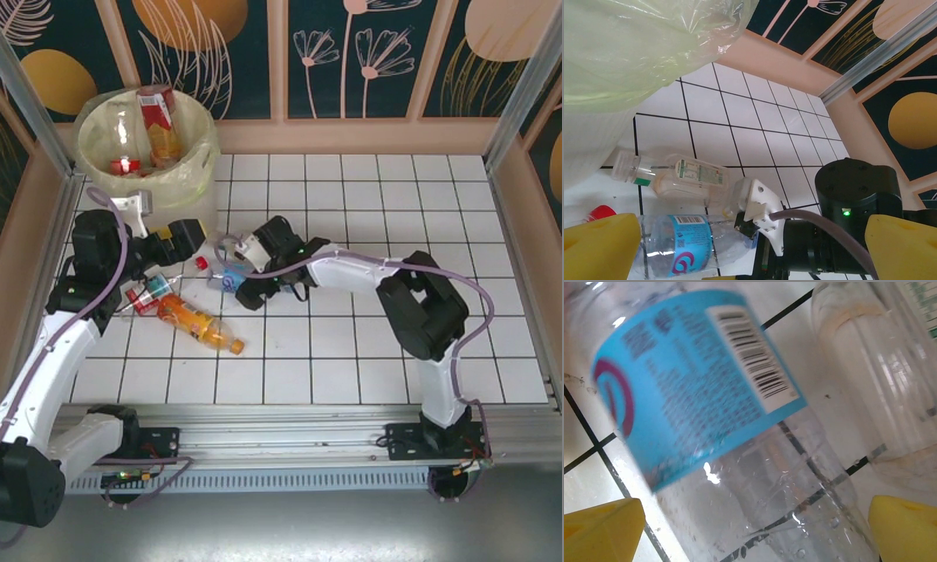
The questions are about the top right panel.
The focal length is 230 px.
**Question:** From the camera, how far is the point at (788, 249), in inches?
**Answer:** 9.8in

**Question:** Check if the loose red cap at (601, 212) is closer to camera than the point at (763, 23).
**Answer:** yes

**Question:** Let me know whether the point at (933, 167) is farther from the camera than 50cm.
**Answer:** yes

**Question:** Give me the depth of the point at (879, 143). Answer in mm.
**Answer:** 790mm

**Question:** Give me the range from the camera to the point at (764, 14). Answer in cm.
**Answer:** 53.6cm

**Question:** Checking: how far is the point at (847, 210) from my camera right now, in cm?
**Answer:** 19.2cm

